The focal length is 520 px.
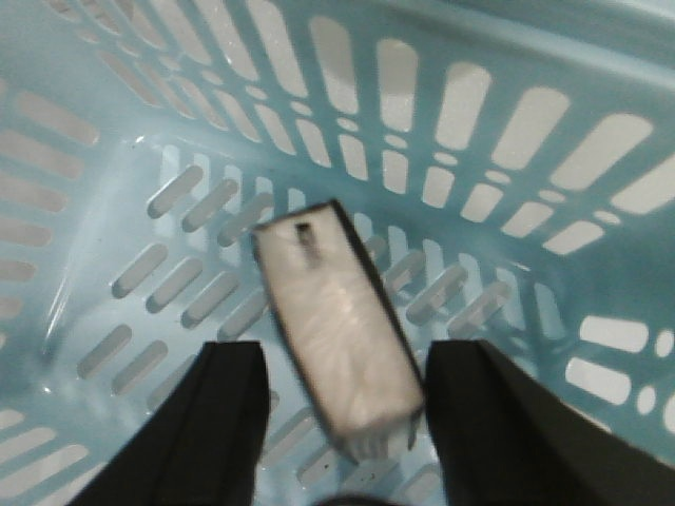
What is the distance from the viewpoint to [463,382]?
0.332 feet

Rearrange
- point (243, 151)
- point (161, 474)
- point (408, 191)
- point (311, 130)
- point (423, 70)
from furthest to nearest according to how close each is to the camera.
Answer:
point (243, 151)
point (408, 191)
point (311, 130)
point (423, 70)
point (161, 474)

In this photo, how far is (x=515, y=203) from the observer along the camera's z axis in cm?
20.1

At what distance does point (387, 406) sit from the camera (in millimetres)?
106

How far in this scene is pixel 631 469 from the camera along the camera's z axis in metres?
0.074

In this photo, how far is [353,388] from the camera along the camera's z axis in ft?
0.351

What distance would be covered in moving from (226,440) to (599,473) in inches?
2.18

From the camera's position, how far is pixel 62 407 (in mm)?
277

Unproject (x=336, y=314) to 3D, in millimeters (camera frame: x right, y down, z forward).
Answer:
(1, 16, 112)

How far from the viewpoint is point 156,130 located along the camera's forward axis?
11.42 inches

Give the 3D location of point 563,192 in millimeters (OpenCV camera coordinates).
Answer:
(76, -16, 174)

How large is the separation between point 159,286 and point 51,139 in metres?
0.089

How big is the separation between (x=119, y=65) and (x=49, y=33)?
0.029 meters

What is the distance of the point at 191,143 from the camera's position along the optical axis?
0.950 ft

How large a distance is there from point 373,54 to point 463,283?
0.145 metres

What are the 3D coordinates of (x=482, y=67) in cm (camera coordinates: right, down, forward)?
(3.5, -4.1, 12.4)

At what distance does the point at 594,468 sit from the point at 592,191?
0.365 feet

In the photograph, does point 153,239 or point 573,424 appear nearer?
point 573,424

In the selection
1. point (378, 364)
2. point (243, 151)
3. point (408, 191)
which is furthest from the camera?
point (243, 151)

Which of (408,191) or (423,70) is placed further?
(408,191)

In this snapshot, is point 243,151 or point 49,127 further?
point 243,151

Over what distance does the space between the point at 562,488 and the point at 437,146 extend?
0.405 ft

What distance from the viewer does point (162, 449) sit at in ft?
0.267
